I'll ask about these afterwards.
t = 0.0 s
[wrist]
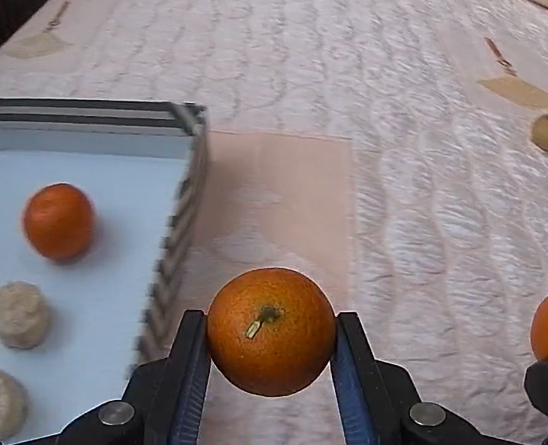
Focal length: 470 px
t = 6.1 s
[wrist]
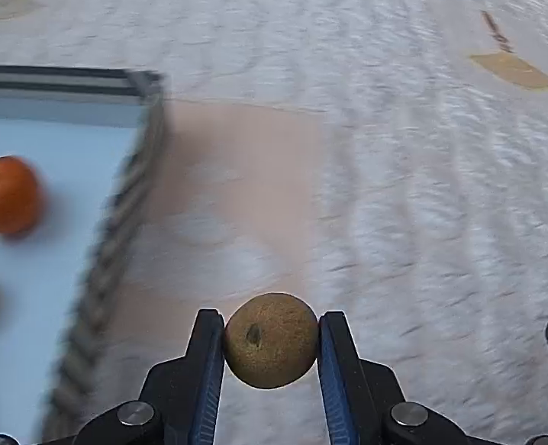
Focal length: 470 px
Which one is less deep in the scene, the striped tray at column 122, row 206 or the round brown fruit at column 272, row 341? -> round brown fruit
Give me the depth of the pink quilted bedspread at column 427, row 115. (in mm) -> 254
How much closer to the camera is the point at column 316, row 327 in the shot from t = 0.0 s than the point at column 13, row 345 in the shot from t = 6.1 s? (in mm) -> 52
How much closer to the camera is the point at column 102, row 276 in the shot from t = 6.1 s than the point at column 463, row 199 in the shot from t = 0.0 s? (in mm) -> 84
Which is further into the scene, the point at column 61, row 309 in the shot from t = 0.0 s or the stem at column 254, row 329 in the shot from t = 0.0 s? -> point at column 61, row 309 in the shot from t = 0.0 s
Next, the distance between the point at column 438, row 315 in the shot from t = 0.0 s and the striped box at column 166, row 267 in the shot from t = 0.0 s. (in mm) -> 116
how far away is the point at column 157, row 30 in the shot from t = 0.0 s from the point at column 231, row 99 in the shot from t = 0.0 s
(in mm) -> 117
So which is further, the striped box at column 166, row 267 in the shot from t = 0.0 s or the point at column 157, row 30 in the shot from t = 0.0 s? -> point at column 157, row 30 in the shot from t = 0.0 s
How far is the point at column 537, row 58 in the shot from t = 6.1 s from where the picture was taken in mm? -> 307
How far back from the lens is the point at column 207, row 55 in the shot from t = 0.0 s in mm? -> 319
